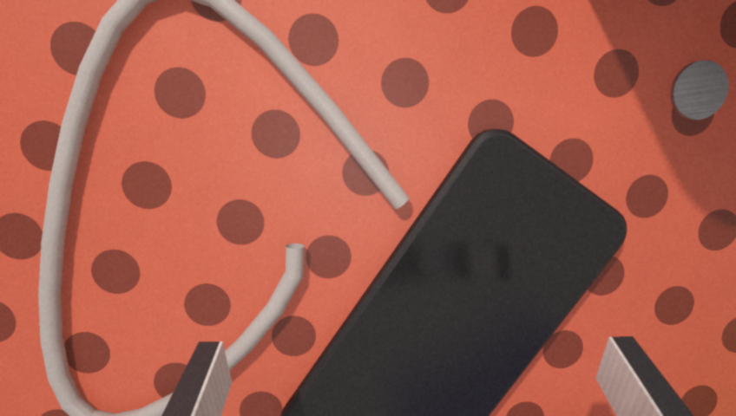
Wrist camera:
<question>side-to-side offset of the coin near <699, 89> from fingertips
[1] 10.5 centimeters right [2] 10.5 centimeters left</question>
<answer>[1] 10.5 centimeters right</answer>
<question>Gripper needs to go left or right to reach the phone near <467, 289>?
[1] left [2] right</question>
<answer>[2] right</answer>
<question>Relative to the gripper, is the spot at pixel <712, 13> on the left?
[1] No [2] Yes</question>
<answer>[1] No</answer>
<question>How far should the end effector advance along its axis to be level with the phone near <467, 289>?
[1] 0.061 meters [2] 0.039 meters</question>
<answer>[2] 0.039 meters</answer>
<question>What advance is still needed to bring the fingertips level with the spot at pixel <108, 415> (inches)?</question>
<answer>0.8 inches</answer>
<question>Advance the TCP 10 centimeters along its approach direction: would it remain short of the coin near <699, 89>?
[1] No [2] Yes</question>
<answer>[1] No</answer>
